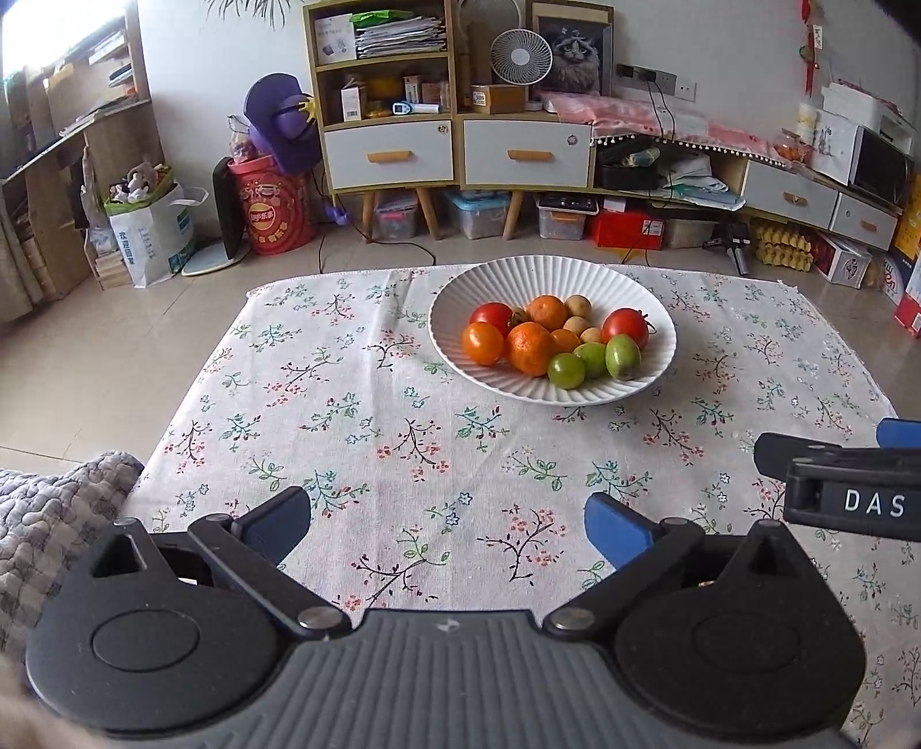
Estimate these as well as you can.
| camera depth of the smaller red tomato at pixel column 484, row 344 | 31 cm |
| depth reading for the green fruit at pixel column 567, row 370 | 29 cm |
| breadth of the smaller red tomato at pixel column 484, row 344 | 3 cm |
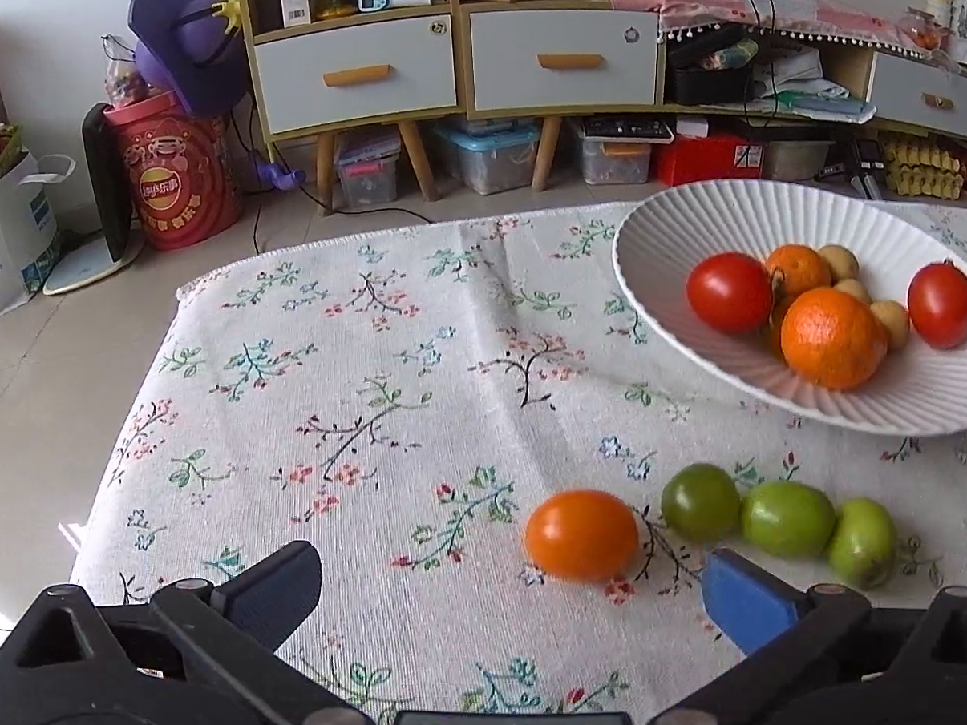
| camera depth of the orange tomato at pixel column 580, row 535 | 18 cm |
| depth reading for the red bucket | 104 cm |
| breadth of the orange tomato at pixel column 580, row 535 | 4 cm |
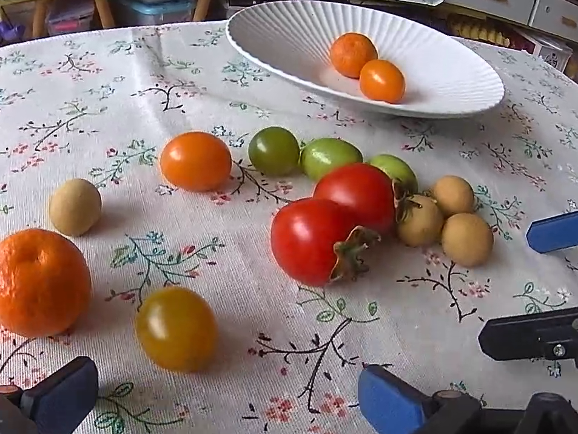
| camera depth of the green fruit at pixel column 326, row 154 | 23 cm |
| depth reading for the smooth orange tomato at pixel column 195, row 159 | 22 cm |
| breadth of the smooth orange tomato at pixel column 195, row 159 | 4 cm |
